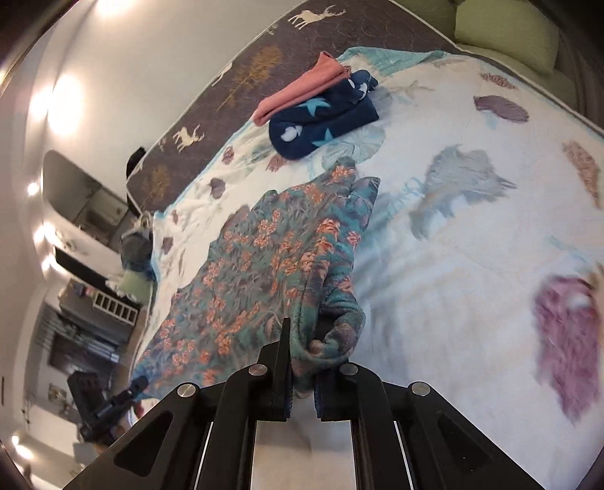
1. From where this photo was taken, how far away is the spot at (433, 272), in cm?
15.3 centimetres
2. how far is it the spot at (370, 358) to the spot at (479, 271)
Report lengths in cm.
10.1 centimetres
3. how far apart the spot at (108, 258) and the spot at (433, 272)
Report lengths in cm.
351.0 centimetres
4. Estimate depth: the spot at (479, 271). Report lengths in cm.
13.0 centimetres
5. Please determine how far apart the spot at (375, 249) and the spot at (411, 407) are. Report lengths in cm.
14.9 centimetres
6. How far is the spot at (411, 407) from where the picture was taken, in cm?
5.7 centimetres
